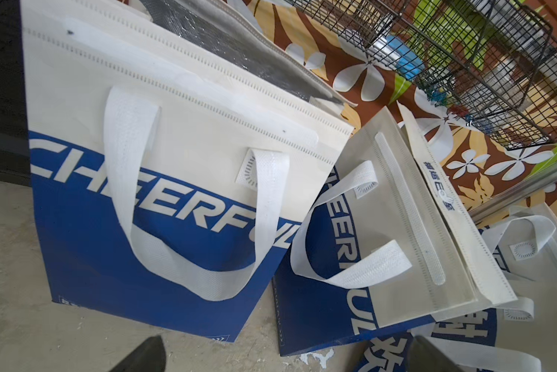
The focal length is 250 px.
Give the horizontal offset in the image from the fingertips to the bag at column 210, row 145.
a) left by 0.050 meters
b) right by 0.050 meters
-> a)
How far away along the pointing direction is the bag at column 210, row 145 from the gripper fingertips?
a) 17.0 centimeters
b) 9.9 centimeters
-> b)
